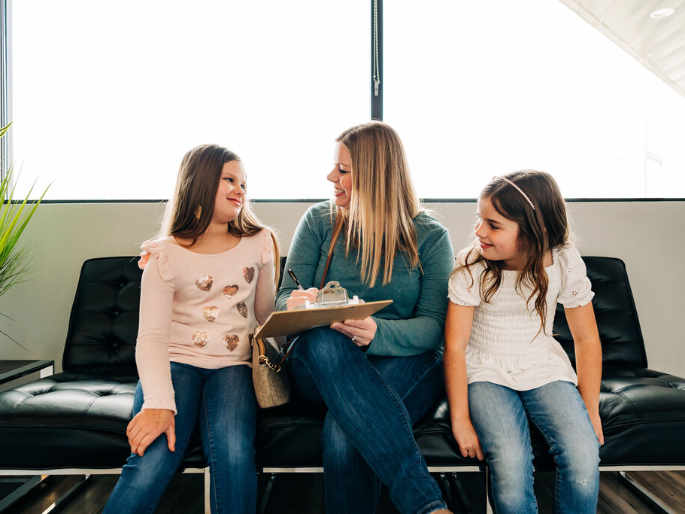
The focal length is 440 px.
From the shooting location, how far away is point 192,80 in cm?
218

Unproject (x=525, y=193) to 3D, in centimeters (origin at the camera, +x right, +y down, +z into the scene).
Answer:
(53, -19, 128)

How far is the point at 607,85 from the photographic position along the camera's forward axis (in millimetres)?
2177

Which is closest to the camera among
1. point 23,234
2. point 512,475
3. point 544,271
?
point 512,475

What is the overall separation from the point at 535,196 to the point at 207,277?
98cm

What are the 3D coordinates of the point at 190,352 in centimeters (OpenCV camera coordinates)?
(-43, 27, 126)

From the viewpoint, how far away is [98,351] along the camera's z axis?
1.76 m

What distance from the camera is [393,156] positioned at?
1.40 metres

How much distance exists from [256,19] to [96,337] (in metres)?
1.65

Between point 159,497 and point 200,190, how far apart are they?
2.69 ft

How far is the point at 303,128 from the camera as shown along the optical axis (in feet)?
7.22

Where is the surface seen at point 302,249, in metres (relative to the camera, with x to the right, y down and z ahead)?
(-0.13, -0.02, 1.44)

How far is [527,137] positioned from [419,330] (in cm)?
141

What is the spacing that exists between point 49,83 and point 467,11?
212 cm

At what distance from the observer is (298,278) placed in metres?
1.43

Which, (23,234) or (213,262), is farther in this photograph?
(23,234)

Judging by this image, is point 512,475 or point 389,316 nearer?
point 512,475

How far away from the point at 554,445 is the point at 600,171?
1.57m

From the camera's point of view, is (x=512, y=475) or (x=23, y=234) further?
(x=23, y=234)

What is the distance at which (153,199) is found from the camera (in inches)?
84.1

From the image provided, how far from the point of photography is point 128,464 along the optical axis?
3.31 feet

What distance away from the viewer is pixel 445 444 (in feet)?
3.73

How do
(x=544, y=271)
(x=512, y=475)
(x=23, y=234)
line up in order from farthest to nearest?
(x=23, y=234)
(x=544, y=271)
(x=512, y=475)
